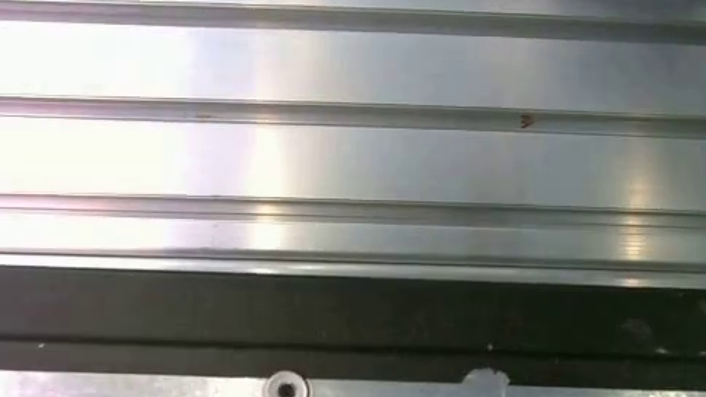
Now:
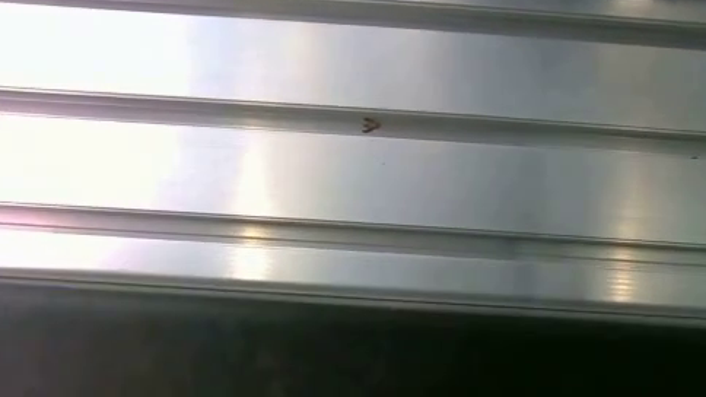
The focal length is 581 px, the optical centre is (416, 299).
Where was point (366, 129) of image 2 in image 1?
[523, 125]
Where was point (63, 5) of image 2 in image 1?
[268, 26]
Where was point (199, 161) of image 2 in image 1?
[389, 156]
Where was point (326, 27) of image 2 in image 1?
[490, 39]
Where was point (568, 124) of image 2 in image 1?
[691, 118]
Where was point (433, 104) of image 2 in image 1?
[581, 103]
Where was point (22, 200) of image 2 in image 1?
[247, 194]
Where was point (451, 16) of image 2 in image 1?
[593, 27]
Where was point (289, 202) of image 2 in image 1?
[465, 189]
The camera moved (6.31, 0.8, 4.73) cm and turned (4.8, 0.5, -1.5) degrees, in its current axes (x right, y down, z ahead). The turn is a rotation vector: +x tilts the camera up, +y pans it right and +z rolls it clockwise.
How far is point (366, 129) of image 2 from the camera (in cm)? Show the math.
Same point in image 1: (523, 125)
Lens distortion: small
Corrected for the turn = (523, 125) rotated by (-4.8, -0.5, 1.5) degrees = (519, 180)
Disparity in x = 519 - 366 = 153 px
Pixels from centre = 519 - 416 = 103 px
Depth = (focal length × move right - pixels from centre × move ahead) / disparity = (581 × 6.31 - 103 × 4.73) / 153 = (3666.11 - 487.19) / 153 = 3178.92 / 153 = 20.8 cm
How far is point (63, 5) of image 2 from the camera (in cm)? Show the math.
Same point in image 1: (268, 26)
Lens distortion: small
Corrected for the turn = (268, 26) rotated by (-4.8, -0.5, 1.5) degrees = (274, 79)
Disparity in x = 274 - 63 = 211 px
Pixels from centre = 274 - 416 = -142 px
Depth = (focal length × move right - pixels from centre × move ahead) / disparity = (581 × 6.31 - (-142) × 4.73) / 211 = (3666.11 - (-671.66)) / 211 = 4337.77 / 211 = 20.6 cm
